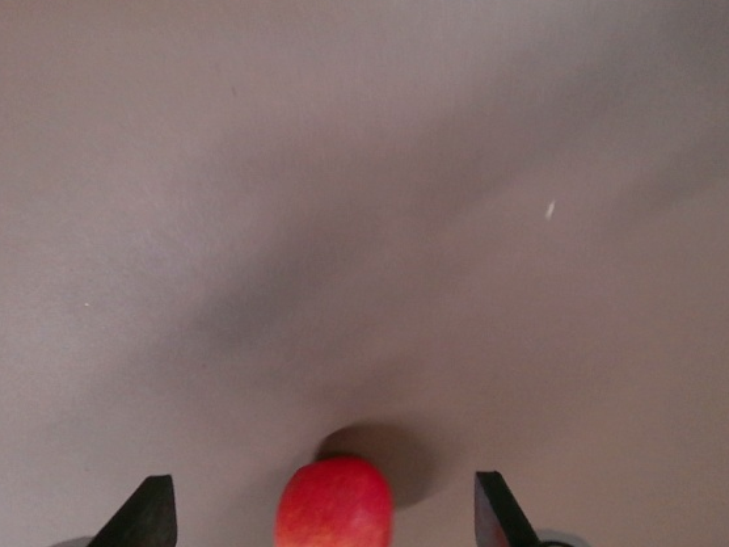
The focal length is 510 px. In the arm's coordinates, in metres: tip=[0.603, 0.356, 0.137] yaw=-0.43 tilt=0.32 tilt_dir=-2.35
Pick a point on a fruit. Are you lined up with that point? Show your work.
Fruit: pixel (333, 527)
Where the gripper would land: (363, 303)
Gap right in the image ≈ -0.014 m
Gap up in the image ≈ -0.116 m
Image right, in the arm's axes = (cos(yaw), sin(yaw)) = (cos(-0.43), sin(-0.43)) = (0.909, -0.417)
Image up, in the arm's axes = (-sin(yaw), cos(yaw)) = (0.417, 0.909)
Move = gap right * image right + gap up * image up = -0.014 * (0.909, -0.417) + (-0.116) * (0.417, 0.909) = (-0.061, -0.100) m
Goal = tip + move = (0.603, 0.356) + (-0.061, -0.100) = (0.542, 0.256) m
Length of the move = sqrt((-0.061)^2 + (-0.100)^2) = 0.117 m
Lined up (within 0.02 m)? 0.117 >= 0.02, so no
